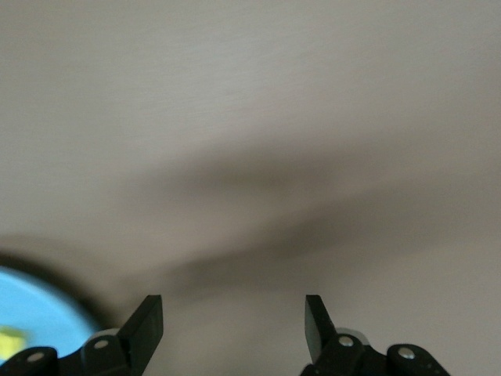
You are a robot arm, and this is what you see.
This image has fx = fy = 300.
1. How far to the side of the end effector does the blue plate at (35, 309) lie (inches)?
Left: 5.5 inches
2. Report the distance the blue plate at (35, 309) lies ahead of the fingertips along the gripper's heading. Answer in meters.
About 0.040 meters
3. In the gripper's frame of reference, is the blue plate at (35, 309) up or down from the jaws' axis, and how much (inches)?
Down: 0.9 inches
